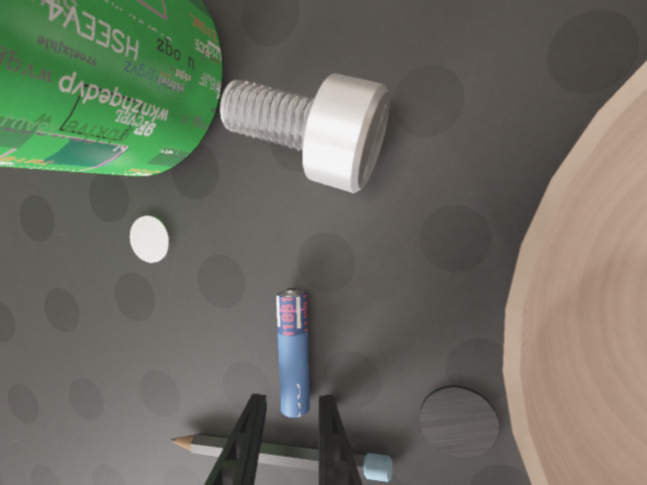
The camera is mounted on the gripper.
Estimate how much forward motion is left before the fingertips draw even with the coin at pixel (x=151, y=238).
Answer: About 3.6 cm.
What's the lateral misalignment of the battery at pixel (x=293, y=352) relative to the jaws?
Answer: 0.1 cm right.
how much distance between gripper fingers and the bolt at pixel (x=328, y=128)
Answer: About 9.6 cm.
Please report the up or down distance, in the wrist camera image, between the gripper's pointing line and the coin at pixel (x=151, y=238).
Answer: 5.0 cm up.
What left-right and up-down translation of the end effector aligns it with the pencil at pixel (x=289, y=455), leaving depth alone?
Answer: 0.1 cm left and 2.0 cm down.
